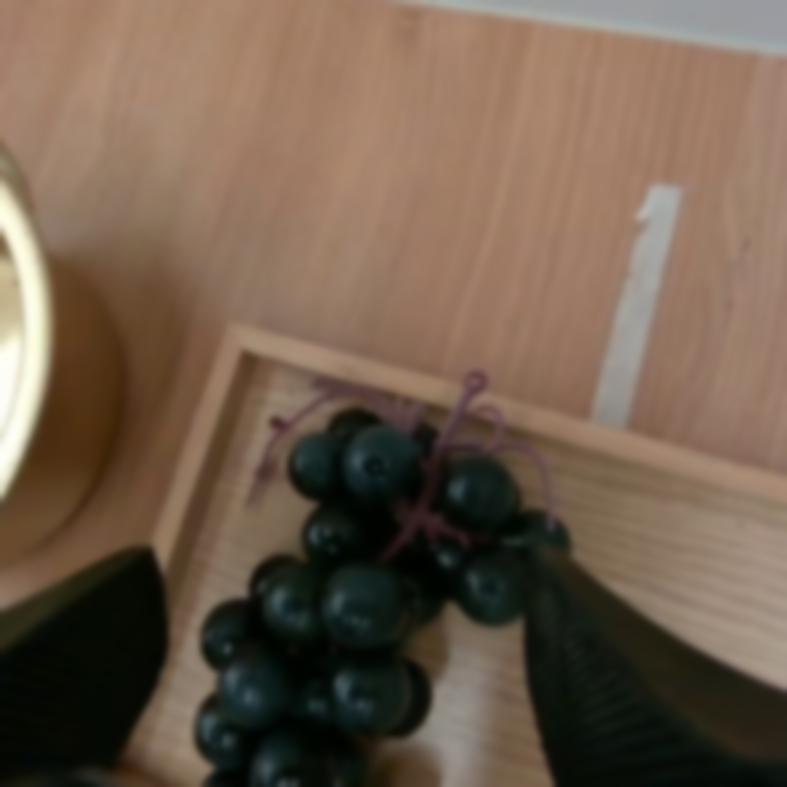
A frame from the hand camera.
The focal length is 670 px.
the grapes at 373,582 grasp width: 0.9 inches.
